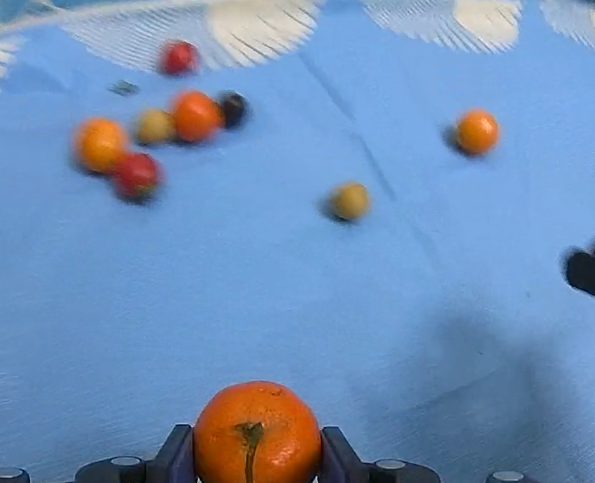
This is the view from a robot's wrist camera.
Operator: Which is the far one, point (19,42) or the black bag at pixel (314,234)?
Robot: no black bag in view
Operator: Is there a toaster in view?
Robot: no
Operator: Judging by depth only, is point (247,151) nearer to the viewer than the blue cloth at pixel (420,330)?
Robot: no
